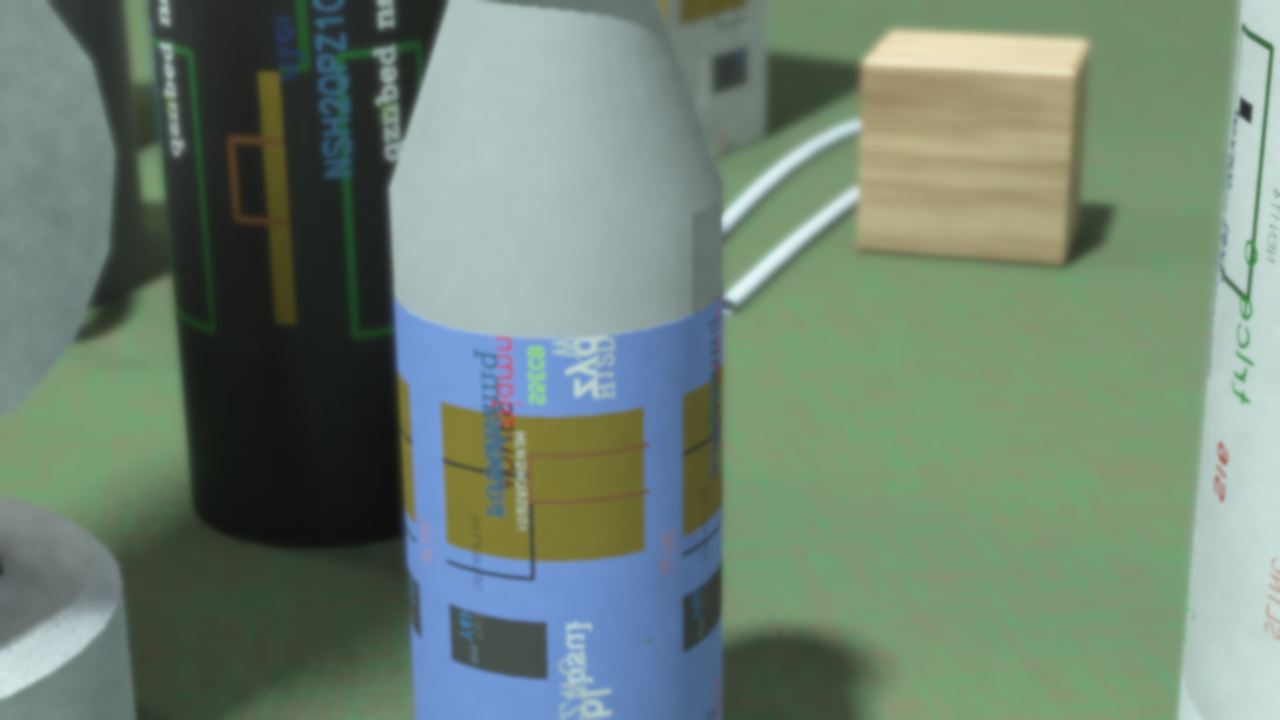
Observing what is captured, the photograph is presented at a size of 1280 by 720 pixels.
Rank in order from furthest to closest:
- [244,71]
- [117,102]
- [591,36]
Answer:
[117,102]
[244,71]
[591,36]

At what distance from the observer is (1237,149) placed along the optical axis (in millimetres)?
260

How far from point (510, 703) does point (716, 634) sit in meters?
0.03

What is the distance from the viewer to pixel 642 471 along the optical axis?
0.954 feet

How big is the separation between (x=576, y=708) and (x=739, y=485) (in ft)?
0.52

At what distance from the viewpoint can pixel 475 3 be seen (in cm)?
27.9

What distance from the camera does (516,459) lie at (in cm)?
28.7

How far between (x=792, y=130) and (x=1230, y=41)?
9.44 inches

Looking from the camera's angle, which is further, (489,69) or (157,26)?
(157,26)

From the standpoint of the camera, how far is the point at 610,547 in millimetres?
292

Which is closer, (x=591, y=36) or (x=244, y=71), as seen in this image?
(x=591, y=36)

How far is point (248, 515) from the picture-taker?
0.43 m

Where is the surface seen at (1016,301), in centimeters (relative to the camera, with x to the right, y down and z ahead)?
(10.0, -1.6, 56.6)

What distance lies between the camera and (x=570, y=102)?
27.6cm

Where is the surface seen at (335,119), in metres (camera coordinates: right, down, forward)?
(-0.057, -0.045, 0.396)

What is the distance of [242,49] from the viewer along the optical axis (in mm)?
391

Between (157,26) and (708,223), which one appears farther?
(157,26)

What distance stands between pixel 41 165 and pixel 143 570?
13.1cm

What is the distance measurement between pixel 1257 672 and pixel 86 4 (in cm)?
37.9

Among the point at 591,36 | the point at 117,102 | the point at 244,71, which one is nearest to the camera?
the point at 591,36

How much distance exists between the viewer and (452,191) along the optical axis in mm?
280

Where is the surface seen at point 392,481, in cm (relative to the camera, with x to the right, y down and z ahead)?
(-4.9, 2.4, 42.4)

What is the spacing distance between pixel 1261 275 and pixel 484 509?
0.11 m
